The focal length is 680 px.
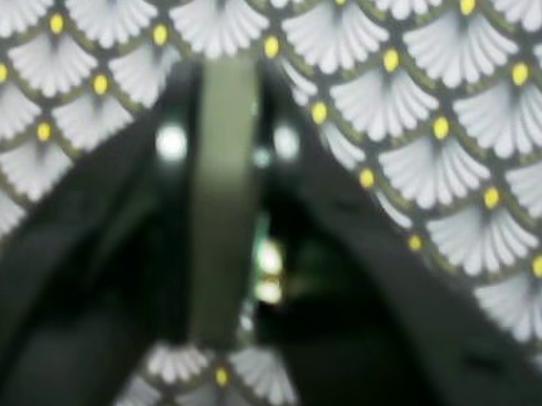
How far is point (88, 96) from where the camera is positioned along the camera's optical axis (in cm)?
23.9

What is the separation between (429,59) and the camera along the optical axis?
0.723ft

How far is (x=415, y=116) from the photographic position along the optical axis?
22.5 centimetres

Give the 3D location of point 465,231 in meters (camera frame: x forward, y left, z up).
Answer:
(0.231, -0.063, -0.009)

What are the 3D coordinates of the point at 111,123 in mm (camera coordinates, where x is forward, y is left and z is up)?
(241, 58, 29)

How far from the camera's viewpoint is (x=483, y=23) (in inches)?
8.47

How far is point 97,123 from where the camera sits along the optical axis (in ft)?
0.79

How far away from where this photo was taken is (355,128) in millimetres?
229

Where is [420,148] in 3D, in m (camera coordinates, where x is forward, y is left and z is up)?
(0.227, -0.048, 0.018)

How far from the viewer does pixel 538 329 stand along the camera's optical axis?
235mm

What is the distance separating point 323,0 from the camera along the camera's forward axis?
0.22 meters

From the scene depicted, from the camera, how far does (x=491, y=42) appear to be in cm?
21.6
